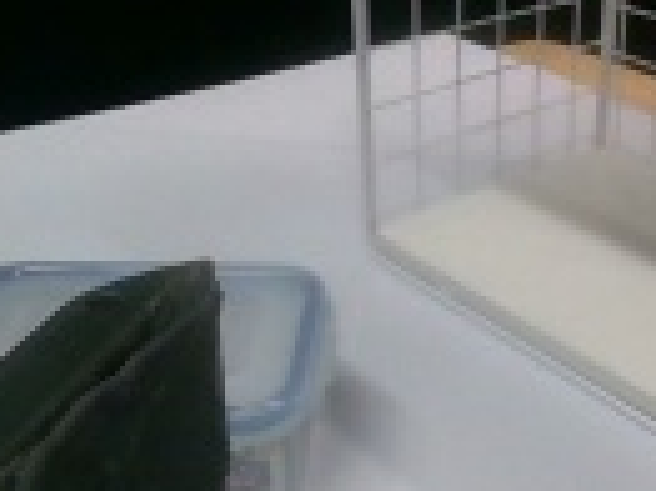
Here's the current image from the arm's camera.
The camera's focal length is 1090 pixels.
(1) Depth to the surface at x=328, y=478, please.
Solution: 373 millimetres.
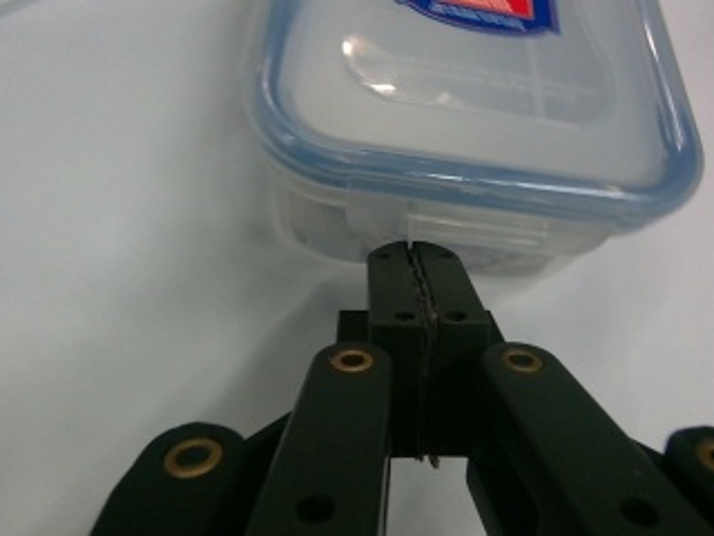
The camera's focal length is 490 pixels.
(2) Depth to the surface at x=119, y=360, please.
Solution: 116 millimetres.
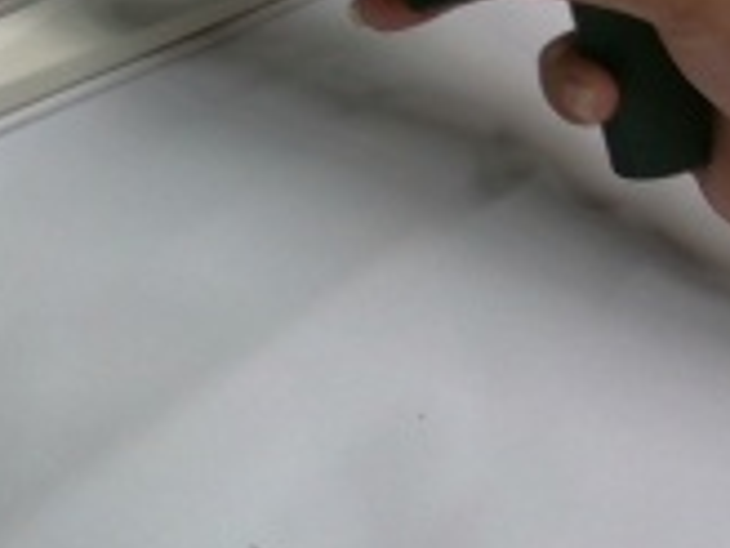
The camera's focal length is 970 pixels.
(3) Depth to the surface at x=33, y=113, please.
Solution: 232 millimetres.
